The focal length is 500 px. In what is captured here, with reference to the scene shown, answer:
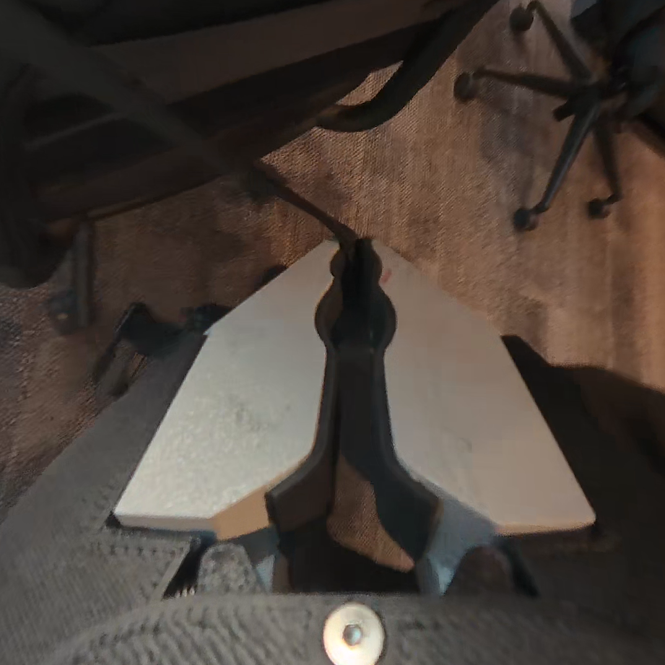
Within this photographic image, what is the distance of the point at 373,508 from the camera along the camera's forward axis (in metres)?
1.039

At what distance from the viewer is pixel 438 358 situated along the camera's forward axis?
90mm

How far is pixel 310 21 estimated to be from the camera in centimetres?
31.8

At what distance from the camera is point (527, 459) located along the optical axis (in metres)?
0.073

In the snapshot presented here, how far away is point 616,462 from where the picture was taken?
7.2cm

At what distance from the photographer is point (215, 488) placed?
0.234ft

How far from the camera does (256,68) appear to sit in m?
0.344
